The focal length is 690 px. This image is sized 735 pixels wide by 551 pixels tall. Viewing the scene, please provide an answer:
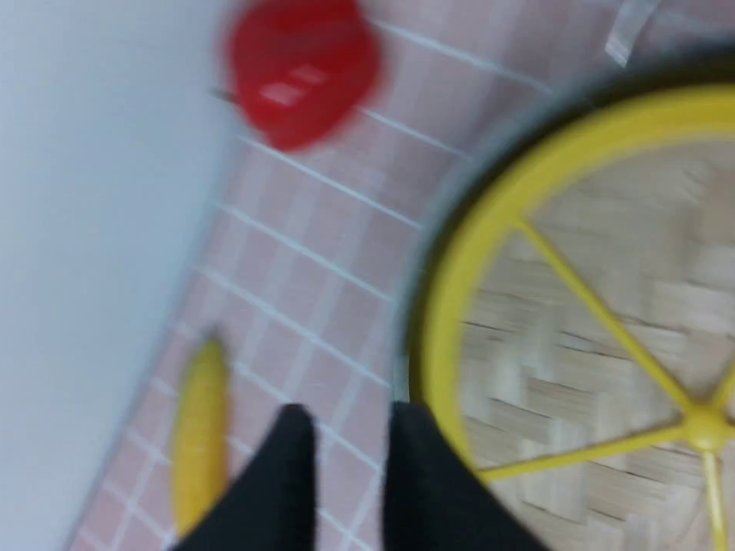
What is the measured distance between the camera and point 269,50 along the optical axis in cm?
38.1

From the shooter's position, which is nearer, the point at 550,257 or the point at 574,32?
the point at 550,257

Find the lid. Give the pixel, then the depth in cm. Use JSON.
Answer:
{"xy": [608, 306], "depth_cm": 30.5}

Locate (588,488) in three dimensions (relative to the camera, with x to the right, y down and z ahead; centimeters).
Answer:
(9.7, 9.4, 31.0)

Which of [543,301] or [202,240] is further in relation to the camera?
[202,240]

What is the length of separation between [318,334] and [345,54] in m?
0.179

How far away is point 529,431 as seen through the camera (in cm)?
32.2

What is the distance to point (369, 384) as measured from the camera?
0.440m

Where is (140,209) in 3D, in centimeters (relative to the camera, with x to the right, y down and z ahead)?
(-12.2, -3.6, 36.8)

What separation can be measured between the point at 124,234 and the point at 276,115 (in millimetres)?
108

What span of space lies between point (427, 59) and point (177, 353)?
9.65 inches

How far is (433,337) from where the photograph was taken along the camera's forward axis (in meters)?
0.344

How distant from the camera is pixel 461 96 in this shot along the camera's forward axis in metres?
0.408

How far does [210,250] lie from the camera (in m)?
0.426

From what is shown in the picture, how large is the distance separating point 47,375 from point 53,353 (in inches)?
0.54

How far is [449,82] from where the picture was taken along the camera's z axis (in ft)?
1.351

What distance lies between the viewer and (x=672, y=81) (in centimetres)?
30.1

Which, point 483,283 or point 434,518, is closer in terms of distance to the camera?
point 434,518
